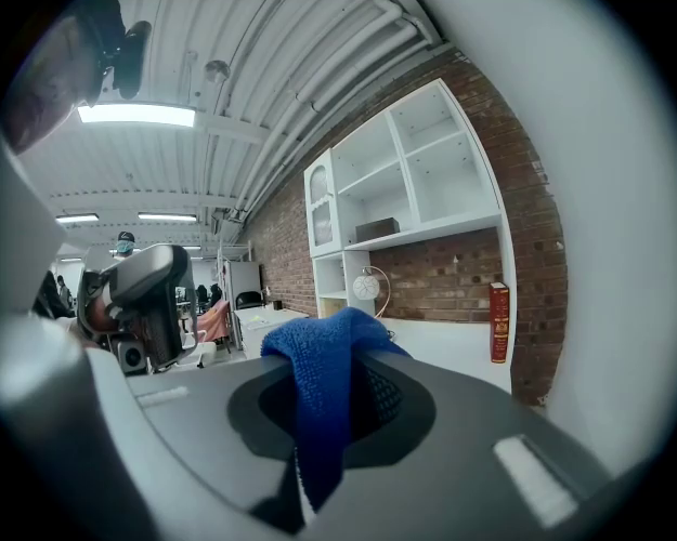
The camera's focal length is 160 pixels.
What distance separates point <313, 293> from the camera? Roughly is fine.
The depth is 1.7 m.
What distance separates point <262, 206> from the camera? Roughly is fine.
The depth is 2.7 m.
What distance separates point <213, 174> from the camera? Roughly is fine.
The depth is 2.1 m.
